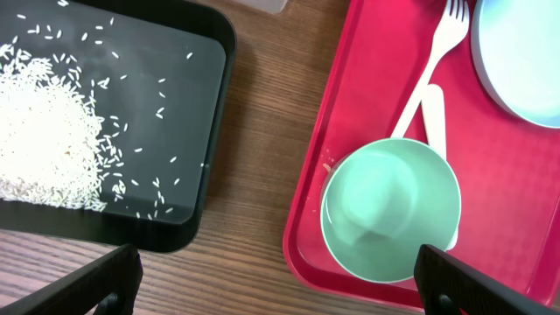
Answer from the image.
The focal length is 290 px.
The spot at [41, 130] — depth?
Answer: 22.9 centimeters.
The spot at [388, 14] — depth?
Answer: 26.2 centimeters.
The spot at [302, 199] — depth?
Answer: 26.0 centimeters.
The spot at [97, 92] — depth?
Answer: 23.3 centimeters.
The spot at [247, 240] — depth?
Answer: 26.4 centimeters.
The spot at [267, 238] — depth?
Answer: 26.6 centimeters.
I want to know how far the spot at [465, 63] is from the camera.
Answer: 27.6 centimeters.
